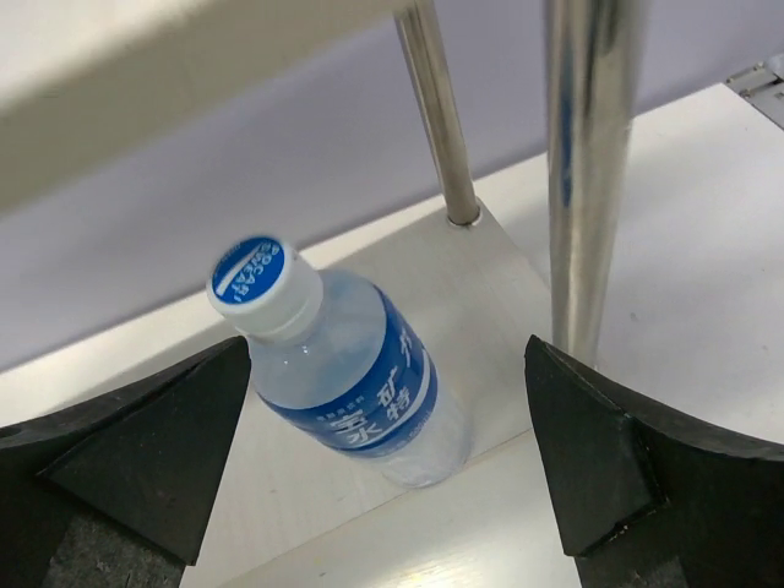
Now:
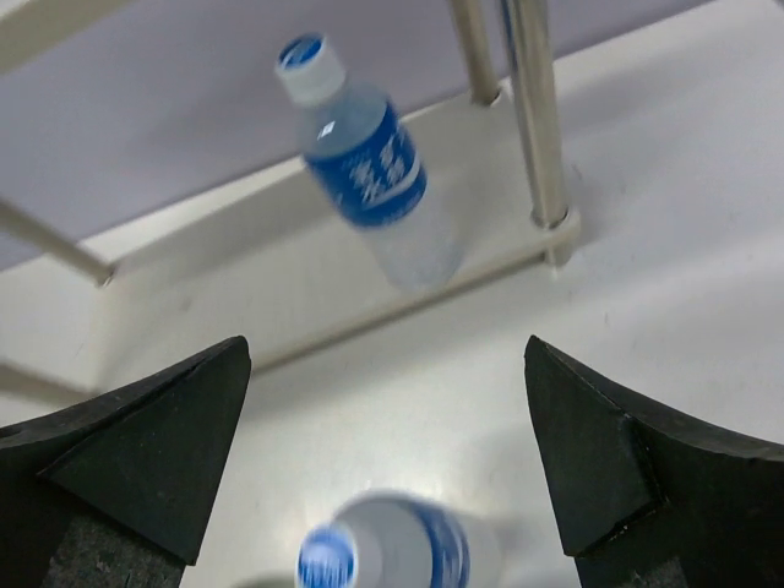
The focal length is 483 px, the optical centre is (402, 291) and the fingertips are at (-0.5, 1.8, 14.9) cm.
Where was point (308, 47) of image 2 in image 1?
[262, 262]
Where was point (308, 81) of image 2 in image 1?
[268, 314]
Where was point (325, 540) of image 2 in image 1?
out of view
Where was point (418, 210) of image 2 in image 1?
[426, 425]
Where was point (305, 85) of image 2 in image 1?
[264, 319]
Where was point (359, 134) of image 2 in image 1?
[350, 373]
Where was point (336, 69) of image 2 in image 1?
[312, 285]
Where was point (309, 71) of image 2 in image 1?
[270, 303]
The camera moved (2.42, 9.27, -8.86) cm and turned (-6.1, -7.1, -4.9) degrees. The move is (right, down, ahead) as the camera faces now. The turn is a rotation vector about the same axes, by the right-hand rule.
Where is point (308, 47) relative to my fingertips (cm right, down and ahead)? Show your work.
Same point in image 1: (262, 262)
Lens distortion: small
With the camera's turn undone = (262, 262) rotated by (6.1, 7.1, 4.9) degrees = (329, 202)
Shift in y = 202 - 47 = 155 px
Pixels from centre = 202 - 291 = -89 px
Depth = (focal length × move down - pixels from centre × move ahead) / shift = (483 × 9.27 - (-89) × (-8.86)) / 155 = (4477.41 - 788.54) / 155 = 3688.87 / 155 = 23.8 cm
Right of the camera ≈ -4.7 cm
Down from the camera ≈ -12.2 cm
From the fingertips = (right, down, depth) - fingertips = (-4.7, -12.2, 23.8) - (-0.5, 1.8, 14.9) = (-4.2, -14.0, 8.9) cm
Is that point where the fingertips would close? no
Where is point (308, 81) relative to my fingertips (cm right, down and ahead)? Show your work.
Same point in image 1: (268, 314)
Lens distortion: small
With the camera's turn undone = (268, 314) rotated by (6.1, 7.1, 4.9) degrees = (331, 254)
Shift in y = 254 - 81 = 173 px
Pixels from centre = 254 - 291 = -37 px
Depth = (focal length × move down - pixels from centre × move ahead) / shift = (483 × 9.27 - (-37) × (-8.86)) / 173 = (4477.41 - 327.82) / 173 = 4149.59 / 173 = 24.0 cm
Right of the camera = (x - centre x) × depth / focal length = (308 - 402) × 24.0 / 483 = -4.7 cm
Down from the camera = (y - centre y) × depth / focal length = (81 - 291) × 24.0 / 483 = -10.4 cm
From the fingertips = (right, down, depth) - fingertips = (-4.7, -10.4, 24.0) - (-0.5, 1.8, 14.9) = (-4.2, -12.2, 9.1) cm
Is that point where the fingertips would close? no
